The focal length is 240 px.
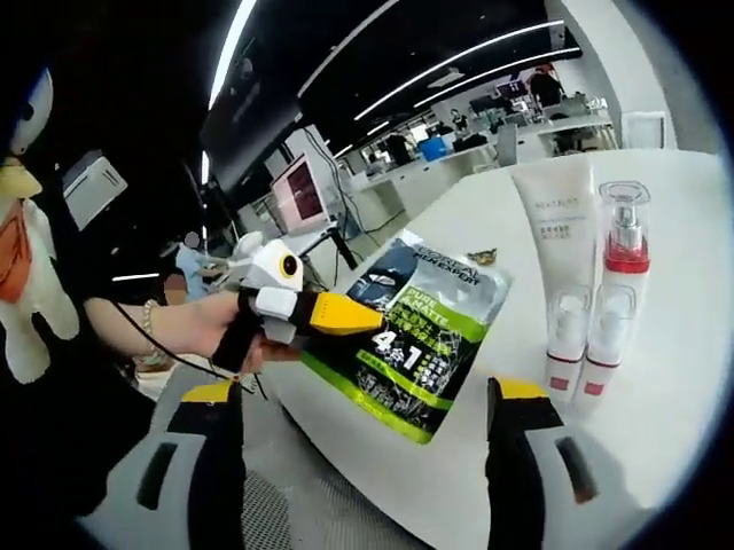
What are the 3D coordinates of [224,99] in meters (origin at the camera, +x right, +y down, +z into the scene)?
(-0.482, -0.609, 0.563)

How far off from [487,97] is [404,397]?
6.018 metres

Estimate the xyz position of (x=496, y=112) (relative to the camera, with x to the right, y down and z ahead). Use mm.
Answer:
(2881, -3546, 3806)

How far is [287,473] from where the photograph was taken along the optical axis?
191 millimetres

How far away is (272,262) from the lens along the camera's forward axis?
9.40 inches

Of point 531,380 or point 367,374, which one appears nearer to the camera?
point 367,374

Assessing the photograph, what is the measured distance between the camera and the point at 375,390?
0.147 m

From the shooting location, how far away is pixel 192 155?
2601 millimetres

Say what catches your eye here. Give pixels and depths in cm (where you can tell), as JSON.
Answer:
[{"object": "white table", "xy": [676, 378]}, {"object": "red band", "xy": [626, 265]}, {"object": "white tube", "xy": [559, 224], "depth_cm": 12.0}]

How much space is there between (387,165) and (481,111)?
2704 millimetres

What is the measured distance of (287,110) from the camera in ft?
1.613

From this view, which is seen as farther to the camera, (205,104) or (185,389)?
(205,104)

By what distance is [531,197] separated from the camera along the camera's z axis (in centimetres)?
12.8

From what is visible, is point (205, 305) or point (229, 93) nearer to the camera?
point (205, 305)

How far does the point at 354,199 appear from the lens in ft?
12.134

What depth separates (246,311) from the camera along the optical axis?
0.201 metres

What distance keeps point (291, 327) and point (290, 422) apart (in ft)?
0.734

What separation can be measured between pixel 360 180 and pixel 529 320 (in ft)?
12.441
